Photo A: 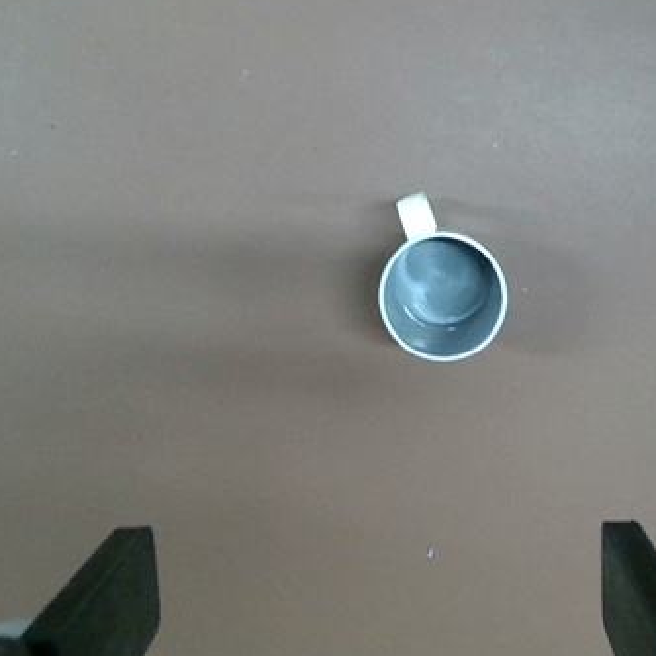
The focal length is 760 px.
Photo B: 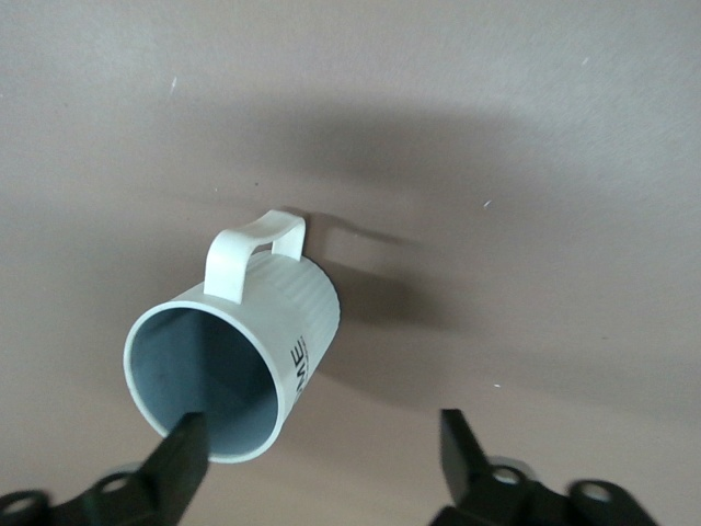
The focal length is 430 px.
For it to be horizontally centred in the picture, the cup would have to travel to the right.
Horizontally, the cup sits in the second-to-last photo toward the right.
